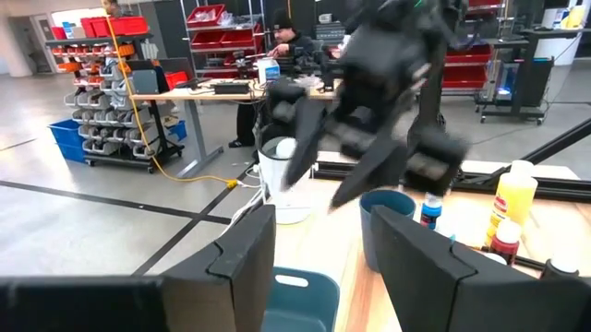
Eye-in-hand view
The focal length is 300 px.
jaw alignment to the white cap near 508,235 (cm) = 28.9 to the right, 17.9 down
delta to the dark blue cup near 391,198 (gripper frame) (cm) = 14.0 to the right, 15.7 down, 34.5 forward
